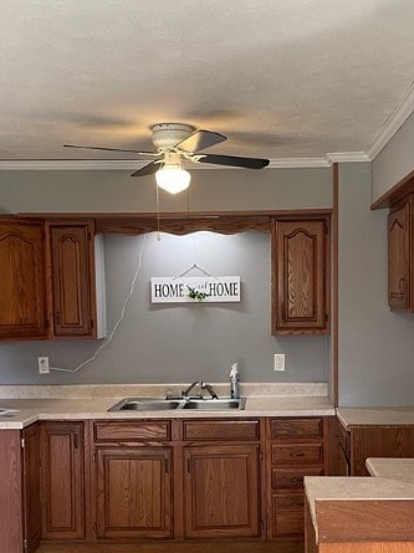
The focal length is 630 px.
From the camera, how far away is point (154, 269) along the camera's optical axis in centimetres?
460

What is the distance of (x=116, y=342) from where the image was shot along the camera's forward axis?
4595 mm

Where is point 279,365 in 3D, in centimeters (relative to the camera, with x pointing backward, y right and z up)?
(-449, 52, -65)

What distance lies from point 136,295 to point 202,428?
118cm

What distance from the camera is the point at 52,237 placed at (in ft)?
14.3

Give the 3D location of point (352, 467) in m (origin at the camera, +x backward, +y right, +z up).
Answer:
(-3.36, 0.81, -1.07)

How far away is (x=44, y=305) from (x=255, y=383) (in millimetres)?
1556

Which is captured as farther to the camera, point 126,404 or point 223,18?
point 126,404

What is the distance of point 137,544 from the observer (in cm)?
391

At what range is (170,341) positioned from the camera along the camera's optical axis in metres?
4.58

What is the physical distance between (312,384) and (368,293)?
84 centimetres

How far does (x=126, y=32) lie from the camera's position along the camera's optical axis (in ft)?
7.25

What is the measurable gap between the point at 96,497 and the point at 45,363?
3.65 feet

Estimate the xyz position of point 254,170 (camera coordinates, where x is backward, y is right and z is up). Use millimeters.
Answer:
(-4172, 313, 675)

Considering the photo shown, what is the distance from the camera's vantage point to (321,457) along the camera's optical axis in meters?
3.87

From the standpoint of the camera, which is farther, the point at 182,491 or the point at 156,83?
the point at 182,491

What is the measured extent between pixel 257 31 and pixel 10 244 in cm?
253

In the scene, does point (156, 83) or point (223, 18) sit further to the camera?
point (156, 83)

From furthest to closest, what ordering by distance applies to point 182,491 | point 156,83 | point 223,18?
point 182,491 > point 156,83 > point 223,18

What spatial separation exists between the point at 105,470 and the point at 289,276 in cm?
173

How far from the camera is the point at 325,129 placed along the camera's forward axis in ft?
11.2

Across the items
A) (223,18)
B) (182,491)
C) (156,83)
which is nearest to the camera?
(223,18)

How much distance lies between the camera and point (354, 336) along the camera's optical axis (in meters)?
3.98
